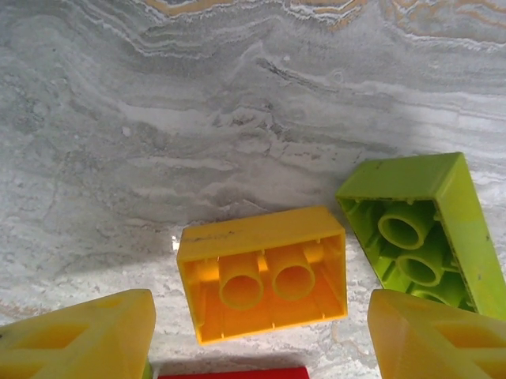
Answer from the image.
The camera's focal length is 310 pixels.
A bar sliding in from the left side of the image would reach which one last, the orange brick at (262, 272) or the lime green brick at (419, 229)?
the lime green brick

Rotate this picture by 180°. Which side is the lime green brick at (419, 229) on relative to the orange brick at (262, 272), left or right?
left

